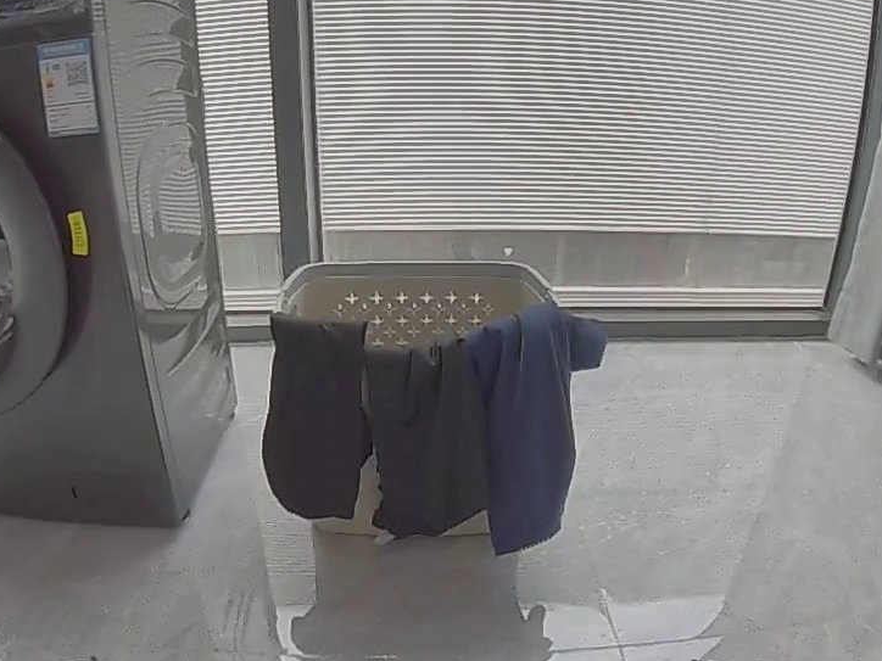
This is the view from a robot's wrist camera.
- For a 0.073 m opening, is the black garment near <313, 446> narrow enough? Write 1 for yes and 0 for no.
- 0
- Measure longest side of the black garment near <313, 446>. Measure in m.
- About 0.251 m
- How far from the camera would you say the beige laundry basket near <411, 303> is in m?
- About 1.018 m
- What's the z-distance of the blue garment near <524, 362> from the camera in m?
- About 0.747 m
- What's the spatial distance between the beige laundry basket near <411, 303> and the black garment near <313, 446> in m?
- About 0.331 m
